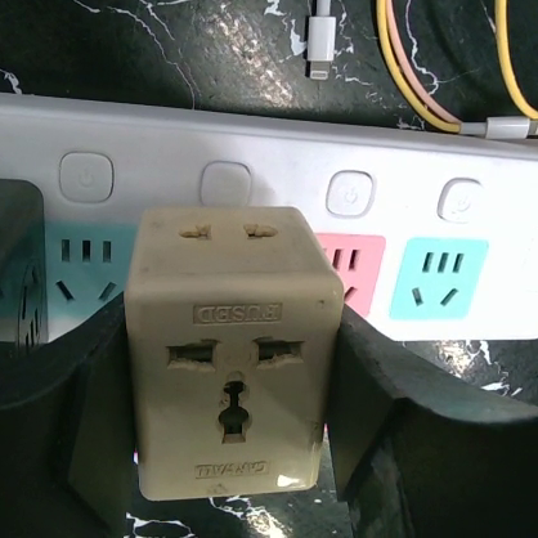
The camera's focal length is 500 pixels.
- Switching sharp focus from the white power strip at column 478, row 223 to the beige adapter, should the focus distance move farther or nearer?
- Nearer.
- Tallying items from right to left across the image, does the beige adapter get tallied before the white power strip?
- No.
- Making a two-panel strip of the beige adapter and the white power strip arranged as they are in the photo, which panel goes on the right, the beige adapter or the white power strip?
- The white power strip.
